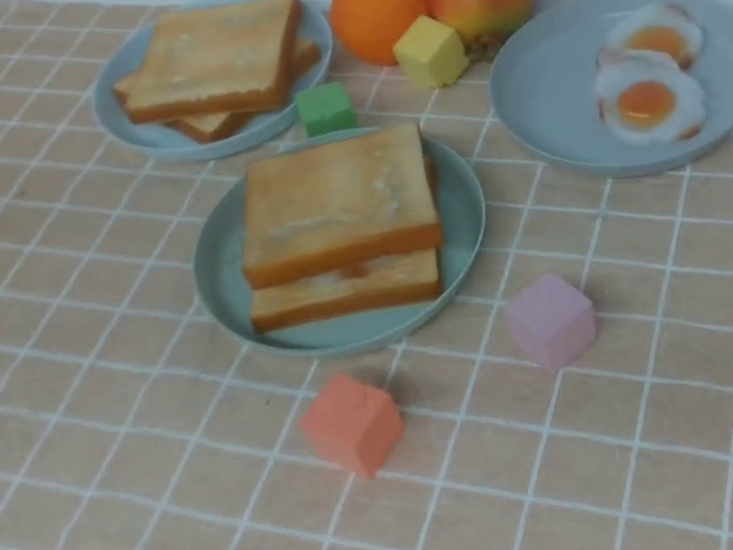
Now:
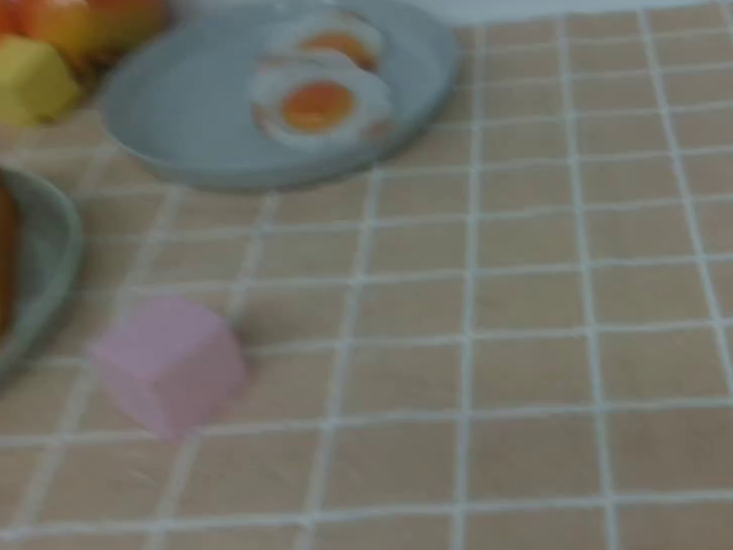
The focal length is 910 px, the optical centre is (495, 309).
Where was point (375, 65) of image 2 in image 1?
[694, 65]
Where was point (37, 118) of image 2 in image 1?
[440, 85]
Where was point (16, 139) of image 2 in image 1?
[425, 101]
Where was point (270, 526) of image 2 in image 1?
[612, 444]
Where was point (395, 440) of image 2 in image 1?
[693, 400]
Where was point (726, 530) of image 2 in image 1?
out of view
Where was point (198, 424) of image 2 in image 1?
[565, 364]
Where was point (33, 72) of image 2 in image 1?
[441, 51]
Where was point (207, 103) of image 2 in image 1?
[561, 88]
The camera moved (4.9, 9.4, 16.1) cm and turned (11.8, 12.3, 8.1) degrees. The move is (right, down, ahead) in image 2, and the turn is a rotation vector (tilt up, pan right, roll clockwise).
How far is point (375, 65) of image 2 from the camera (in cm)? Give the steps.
Match in image 1: (694, 65)
Lens distortion: small
Corrected for the turn = (694, 65) rotated by (-11.8, -12.3, -8.1) degrees = (471, 250)
Disparity in y = 250 - 65 = 185 px
Pixels from centre = 250 - 309 = -59 px
Depth = (focal length * move down - pixels from centre * move ahead) / disparity = (910 * 9.4 - (-59) * 16.1) / 185 = (8554 - (-949.9)) / 185 = 9503.9 / 185 = 51.4 cm
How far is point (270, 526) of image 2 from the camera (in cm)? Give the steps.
Match in image 1: (612, 444)
Lens distortion: small
Corrected for the turn = (612, 444) rotated by (-11.8, -12.3, -8.1) degrees = (449, 638)
Disparity in x = 449 - 270 = 179 px
Pixels from centre = 449 - 495 = -46 px
Depth = (focal length * move right - pixels from centre * move ahead) / disparity = (910 * 4.9 - (-46) * 16.1) / 179 = (4459 - (-740.6)) / 179 = 5199.6 / 179 = 29.0 cm
